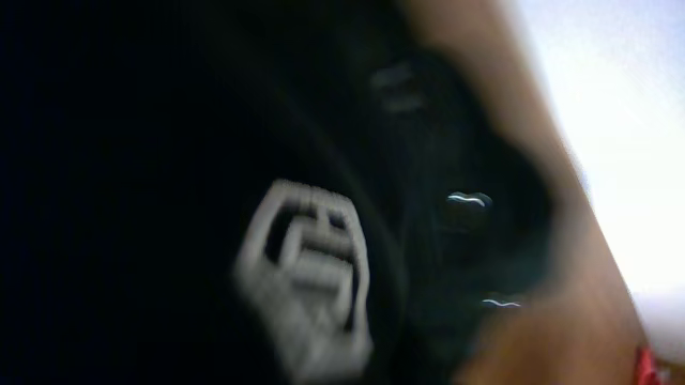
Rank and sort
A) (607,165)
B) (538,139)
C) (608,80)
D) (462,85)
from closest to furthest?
1. (462,85)
2. (608,80)
3. (538,139)
4. (607,165)

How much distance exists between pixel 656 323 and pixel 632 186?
52.1cm

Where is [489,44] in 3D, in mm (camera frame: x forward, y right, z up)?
(336, 142, 145)

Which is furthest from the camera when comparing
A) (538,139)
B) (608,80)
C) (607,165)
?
(607,165)

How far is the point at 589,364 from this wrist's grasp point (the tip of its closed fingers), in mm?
577

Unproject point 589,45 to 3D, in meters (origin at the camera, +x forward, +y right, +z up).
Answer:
(0.325, 0.232, 0.140)

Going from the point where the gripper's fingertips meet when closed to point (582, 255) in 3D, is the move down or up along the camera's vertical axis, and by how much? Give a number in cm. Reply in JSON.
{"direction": "down", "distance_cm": 5.4}

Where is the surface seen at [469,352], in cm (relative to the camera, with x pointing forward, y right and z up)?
(28.9, 10.5, -13.3)

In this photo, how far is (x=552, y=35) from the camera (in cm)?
33.1

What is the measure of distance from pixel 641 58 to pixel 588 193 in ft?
0.770

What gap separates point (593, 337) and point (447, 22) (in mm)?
510

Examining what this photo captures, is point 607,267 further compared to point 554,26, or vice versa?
point 607,267

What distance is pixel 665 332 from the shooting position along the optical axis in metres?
0.775

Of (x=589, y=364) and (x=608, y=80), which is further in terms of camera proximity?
(x=589, y=364)

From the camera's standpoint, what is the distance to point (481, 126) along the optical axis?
331 millimetres

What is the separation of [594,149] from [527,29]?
0.628 feet

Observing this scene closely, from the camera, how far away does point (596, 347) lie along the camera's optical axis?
1.718 ft

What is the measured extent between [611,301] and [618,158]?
1.000 feet

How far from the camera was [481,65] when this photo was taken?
32.7 cm

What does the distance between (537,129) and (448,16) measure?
18.6cm

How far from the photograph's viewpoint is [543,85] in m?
0.379

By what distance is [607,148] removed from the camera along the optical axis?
16.45 inches

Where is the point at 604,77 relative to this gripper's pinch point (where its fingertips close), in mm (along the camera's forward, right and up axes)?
(250, 263, 150)

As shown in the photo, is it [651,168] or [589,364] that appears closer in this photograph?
[651,168]

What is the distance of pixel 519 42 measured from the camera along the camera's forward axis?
0.349 meters

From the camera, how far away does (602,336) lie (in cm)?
54.3
